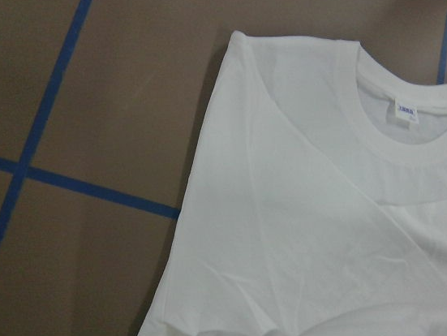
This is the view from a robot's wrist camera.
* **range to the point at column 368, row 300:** 370 millimeters.
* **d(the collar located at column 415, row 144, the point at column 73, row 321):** 387 millimeters.
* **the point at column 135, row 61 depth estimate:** 368 millimeters.
